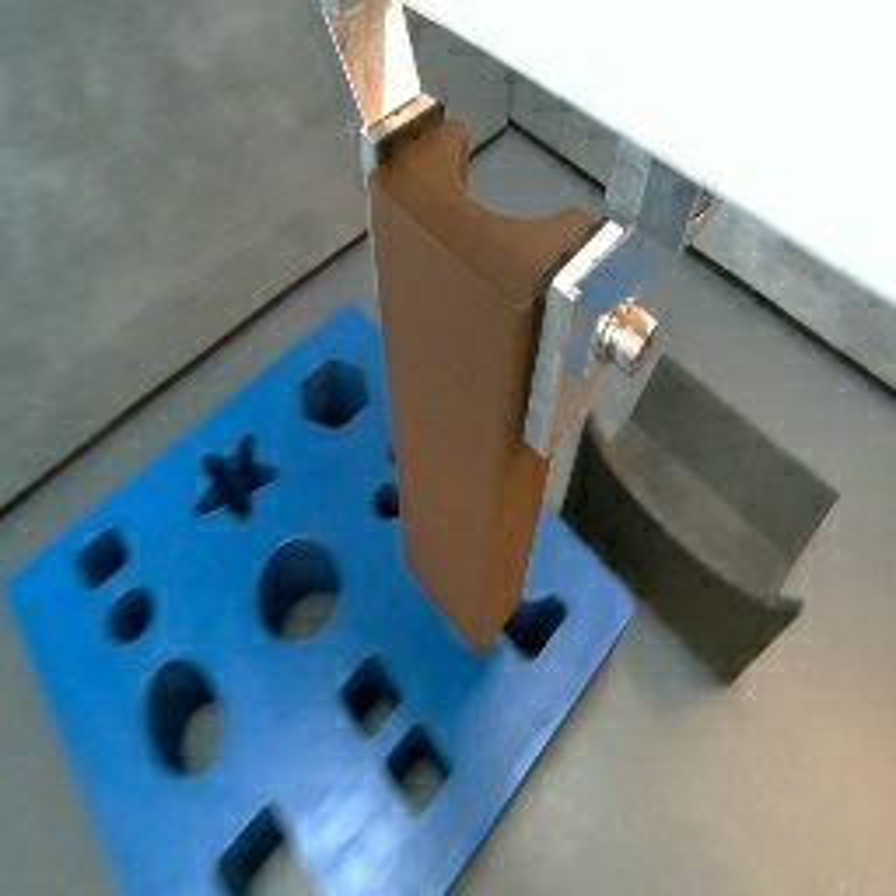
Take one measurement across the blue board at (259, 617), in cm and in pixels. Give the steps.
Real span ≈ 22.8 cm
Edges: (129, 479), (474, 847)
Apparent span = sqrt((474 - 129)^2 + (847 - 479)^2) = 504 px
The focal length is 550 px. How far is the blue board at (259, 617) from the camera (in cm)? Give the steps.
Distance from the camera = focal length * real span / apparent span = 550 * 22.8 / 504 = 24.9 cm
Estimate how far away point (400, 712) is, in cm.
24.6
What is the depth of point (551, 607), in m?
0.279
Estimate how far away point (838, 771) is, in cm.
28.1
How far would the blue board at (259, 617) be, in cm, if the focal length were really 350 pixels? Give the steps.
Distance from the camera = focal length * real span / apparent span = 350 * 22.8 / 504 = 15.8 cm
